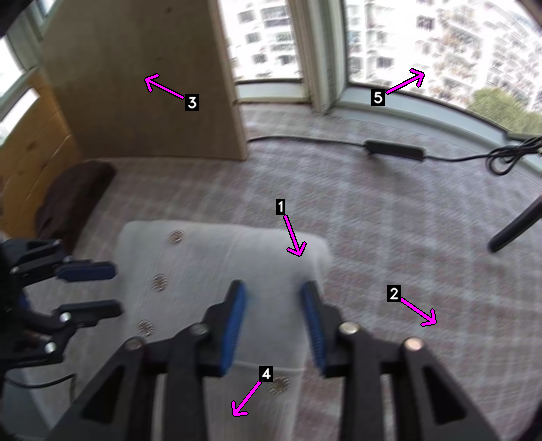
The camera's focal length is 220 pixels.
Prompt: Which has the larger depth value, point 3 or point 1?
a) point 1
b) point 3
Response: b)

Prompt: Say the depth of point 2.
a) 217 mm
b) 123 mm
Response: b)

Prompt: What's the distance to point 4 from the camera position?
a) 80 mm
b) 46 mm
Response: a)

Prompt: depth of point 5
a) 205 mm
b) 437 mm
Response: a)

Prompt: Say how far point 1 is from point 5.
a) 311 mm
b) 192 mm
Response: a)

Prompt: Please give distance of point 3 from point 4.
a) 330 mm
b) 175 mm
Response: a)

